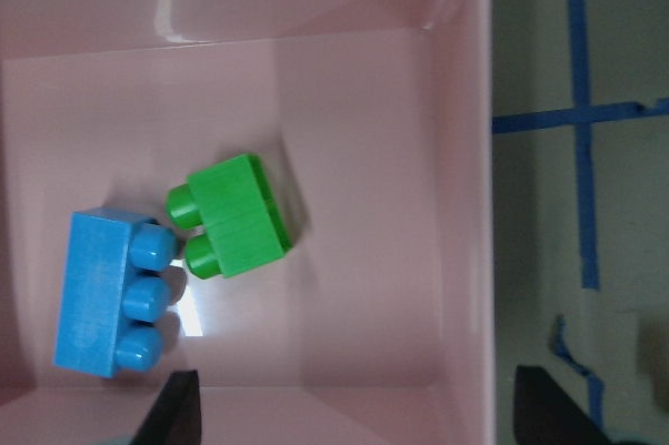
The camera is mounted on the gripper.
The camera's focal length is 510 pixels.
Compute the distance along the gripper's forward axis from the finger tips to the blue block at x=115, y=296. [cm] No need to be exact.
Approximately 14 centimeters

The blue block at x=115, y=296 sideways from the fingers: how far? [cm] No need to be exact.
13 centimeters to the left

